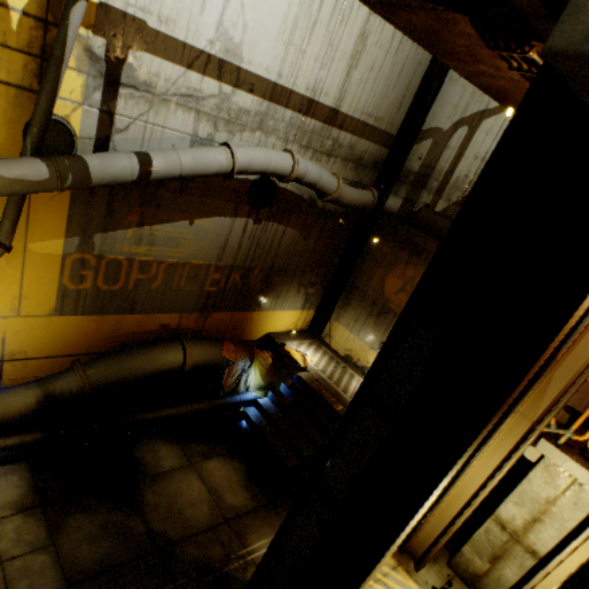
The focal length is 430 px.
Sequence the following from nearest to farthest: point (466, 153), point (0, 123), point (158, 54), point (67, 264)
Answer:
1. point (0, 123)
2. point (158, 54)
3. point (67, 264)
4. point (466, 153)

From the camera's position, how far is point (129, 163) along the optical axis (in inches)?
264

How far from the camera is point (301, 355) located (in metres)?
12.5

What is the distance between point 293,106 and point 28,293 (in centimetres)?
670

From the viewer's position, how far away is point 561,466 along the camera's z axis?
7.80 metres

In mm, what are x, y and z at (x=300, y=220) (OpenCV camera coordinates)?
(82, -1904, 11554)

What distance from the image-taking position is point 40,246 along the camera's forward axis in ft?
24.6

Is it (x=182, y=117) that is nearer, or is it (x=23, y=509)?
(x=23, y=509)

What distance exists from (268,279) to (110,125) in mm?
5725

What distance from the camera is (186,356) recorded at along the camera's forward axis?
9.49 metres

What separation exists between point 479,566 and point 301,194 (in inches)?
359

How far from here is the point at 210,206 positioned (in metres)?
9.52

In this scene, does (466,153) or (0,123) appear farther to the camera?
(466,153)

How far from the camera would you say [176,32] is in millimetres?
7396

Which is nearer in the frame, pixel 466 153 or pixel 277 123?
pixel 277 123

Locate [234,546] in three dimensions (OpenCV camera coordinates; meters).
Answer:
(-1.11, 4.66, 7.44)

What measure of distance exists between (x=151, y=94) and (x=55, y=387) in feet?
18.9

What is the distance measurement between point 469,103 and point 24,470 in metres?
12.5

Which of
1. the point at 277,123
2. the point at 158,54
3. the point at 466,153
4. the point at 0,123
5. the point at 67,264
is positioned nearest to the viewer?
the point at 0,123

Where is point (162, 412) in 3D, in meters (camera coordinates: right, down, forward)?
(-3.07, 2.74, 9.40)

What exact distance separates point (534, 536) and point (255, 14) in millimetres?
10784

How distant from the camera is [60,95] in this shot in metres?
6.67

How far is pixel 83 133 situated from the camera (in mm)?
7135
